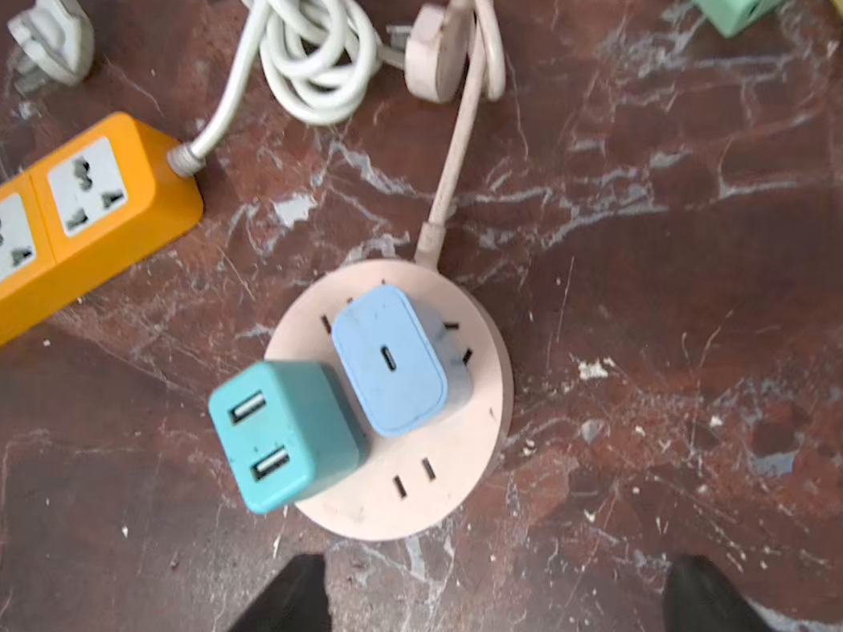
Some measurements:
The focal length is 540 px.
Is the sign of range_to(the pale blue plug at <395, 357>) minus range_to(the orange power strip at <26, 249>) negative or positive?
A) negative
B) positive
A)
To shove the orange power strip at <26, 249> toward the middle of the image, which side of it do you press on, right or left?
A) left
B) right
A)
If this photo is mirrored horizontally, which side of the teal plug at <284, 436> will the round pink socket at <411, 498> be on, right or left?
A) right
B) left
B)
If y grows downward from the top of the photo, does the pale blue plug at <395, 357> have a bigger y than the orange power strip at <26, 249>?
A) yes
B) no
A)
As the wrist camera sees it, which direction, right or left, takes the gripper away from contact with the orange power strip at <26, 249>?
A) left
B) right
B)
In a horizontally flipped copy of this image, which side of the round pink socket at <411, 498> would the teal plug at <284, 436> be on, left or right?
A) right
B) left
A)
